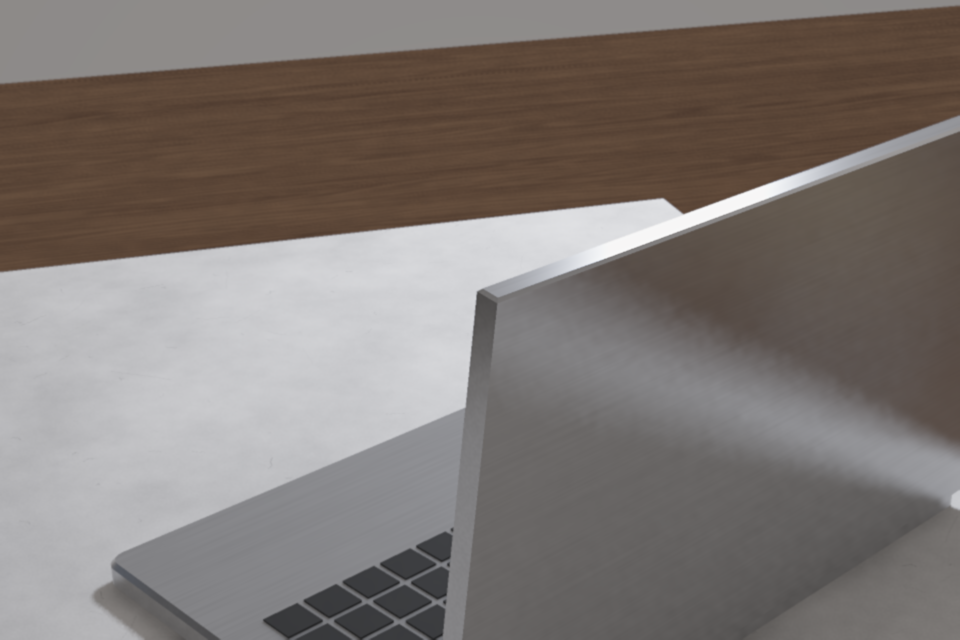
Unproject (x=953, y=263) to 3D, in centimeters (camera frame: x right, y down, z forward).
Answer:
(17.6, -2.1, 58.4)

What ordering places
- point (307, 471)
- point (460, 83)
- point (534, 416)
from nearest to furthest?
1. point (534, 416)
2. point (307, 471)
3. point (460, 83)

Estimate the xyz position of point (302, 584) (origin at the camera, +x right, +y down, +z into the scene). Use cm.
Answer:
(-7.0, 10.4, 61.6)

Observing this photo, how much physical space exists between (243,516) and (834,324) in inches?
10.53

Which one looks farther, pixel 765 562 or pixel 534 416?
pixel 765 562

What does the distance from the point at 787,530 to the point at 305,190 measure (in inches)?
128.32

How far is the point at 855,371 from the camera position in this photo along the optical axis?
566 mm

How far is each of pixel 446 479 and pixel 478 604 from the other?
0.766 ft

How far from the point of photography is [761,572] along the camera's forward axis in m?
0.582

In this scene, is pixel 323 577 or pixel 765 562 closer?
pixel 765 562

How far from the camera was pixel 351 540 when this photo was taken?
0.645 meters

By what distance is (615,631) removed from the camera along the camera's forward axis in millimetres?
523

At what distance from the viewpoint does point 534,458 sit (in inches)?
17.62

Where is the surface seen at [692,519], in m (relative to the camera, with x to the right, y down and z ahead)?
(0.071, 0.067, 0.528)

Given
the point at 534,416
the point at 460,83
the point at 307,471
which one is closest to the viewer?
the point at 534,416

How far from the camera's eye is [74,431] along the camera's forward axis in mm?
766

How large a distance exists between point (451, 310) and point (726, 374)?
1.340ft

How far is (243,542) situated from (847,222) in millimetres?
282

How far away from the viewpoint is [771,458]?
54.9cm

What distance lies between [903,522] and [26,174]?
3545mm

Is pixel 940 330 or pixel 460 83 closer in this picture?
pixel 940 330

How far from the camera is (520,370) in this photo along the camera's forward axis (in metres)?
0.425

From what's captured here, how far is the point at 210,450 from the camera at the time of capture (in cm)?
74.6
